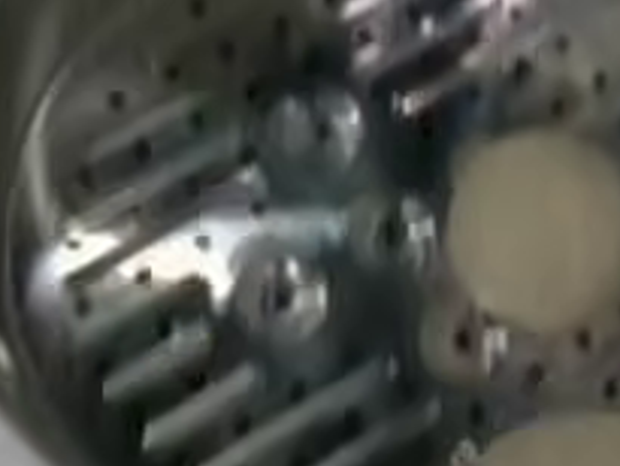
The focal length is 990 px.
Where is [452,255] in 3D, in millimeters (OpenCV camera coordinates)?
(54, 8, 374)

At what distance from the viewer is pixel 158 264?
392 millimetres

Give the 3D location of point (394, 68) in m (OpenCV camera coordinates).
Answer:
(0.036, -0.066, 0.414)

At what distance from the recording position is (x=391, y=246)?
394 millimetres

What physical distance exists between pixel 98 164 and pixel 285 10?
0.312 feet

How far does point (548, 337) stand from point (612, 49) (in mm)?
121

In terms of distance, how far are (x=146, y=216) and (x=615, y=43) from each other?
19.4 centimetres

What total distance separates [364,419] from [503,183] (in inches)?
4.00

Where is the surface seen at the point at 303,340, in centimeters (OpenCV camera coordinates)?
(-0.1, 4.1, 38.2)

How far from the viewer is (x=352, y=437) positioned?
0.37m

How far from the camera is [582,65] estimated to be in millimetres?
402

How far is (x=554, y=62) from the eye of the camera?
16.00 inches

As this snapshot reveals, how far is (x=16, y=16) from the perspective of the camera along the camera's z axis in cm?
37.8

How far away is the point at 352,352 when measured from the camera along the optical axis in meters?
0.38

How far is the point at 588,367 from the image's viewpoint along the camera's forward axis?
1.186 ft

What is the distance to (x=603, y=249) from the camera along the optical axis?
1.161 feet

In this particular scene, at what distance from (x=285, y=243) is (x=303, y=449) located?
0.262ft
